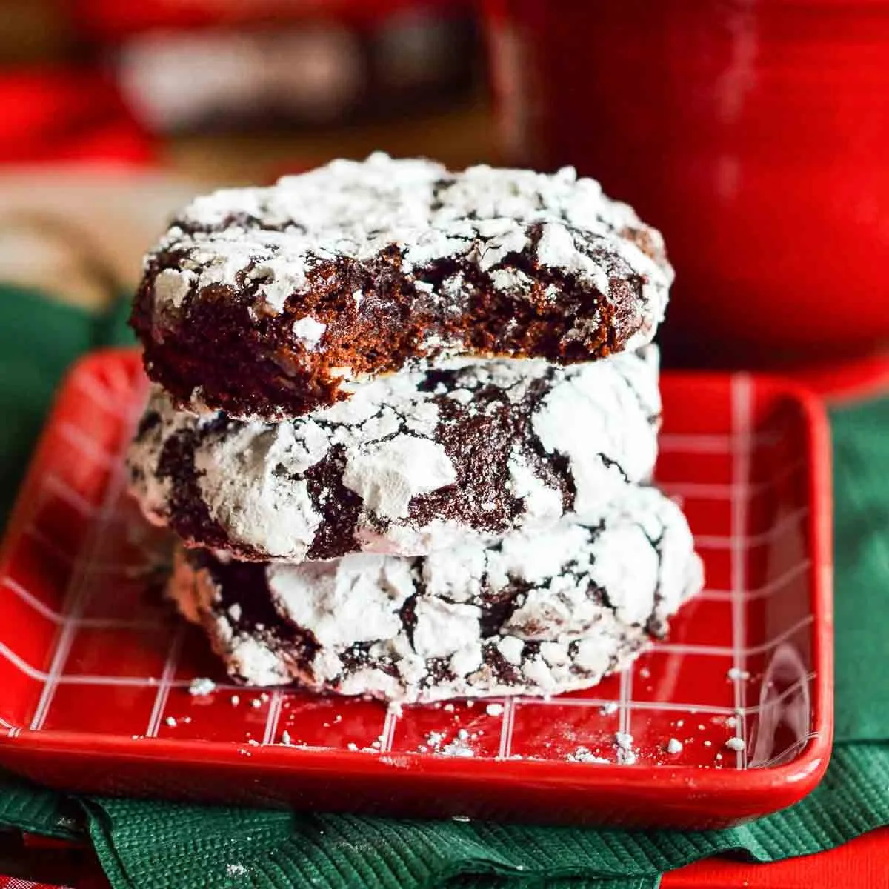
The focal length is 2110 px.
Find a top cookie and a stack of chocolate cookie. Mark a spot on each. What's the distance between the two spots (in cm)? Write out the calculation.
Top cookie: at (388, 283), depth ≈ 24.6 cm
Stack of chocolate cookie: at (413, 430), depth ≈ 25.4 cm
Gap in the image plane ≈ 1.7 cm
Depth gap = 25.4 - 24.6 = 0.8 cm
Total distance = √(gap in the image plane² + depth gap²) = √(1.7² + 0.8²) = 1.9 cm
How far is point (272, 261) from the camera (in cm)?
24.4
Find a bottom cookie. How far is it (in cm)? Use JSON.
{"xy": [453, 607], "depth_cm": 26.4}
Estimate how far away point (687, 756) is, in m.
0.261
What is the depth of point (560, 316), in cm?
24.8
